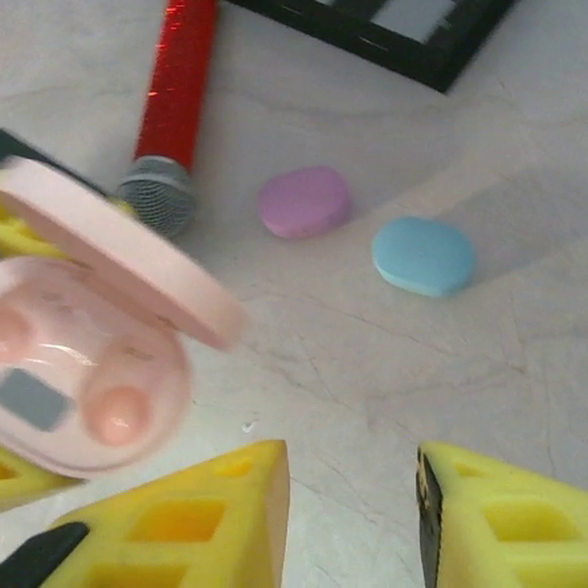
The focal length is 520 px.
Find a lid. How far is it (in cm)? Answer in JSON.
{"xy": [69, 216], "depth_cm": 9.4}
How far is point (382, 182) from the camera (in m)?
0.35
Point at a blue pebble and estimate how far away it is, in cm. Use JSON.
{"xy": [423, 256], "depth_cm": 29.9}
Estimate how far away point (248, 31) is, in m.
0.43
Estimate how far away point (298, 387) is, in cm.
31.0
